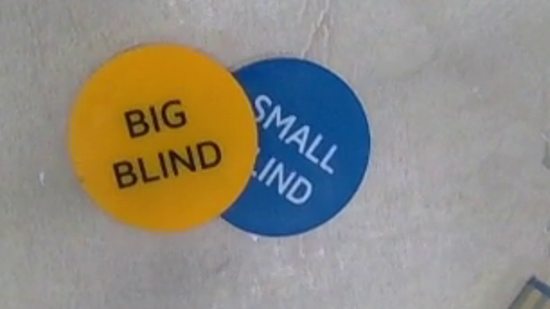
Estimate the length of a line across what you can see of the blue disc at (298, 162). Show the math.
Physical span ≈ 4.8 cm
Endpoints: (292, 235), (307, 61)
Apparent span = √((307 - 292)² + (235 - 61)²) = 175 px
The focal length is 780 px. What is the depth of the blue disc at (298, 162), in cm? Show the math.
Distance from the camera = focal length × physical span / apparent span = 780 × 4.8 / 175 = 21.4 cm
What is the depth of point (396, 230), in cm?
22.6
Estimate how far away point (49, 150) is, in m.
0.204
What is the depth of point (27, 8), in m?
0.192
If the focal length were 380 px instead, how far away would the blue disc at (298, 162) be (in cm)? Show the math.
Distance from the camera = focal length × physical span / apparent span = 380 × 4.8 / 175 = 10.4 cm
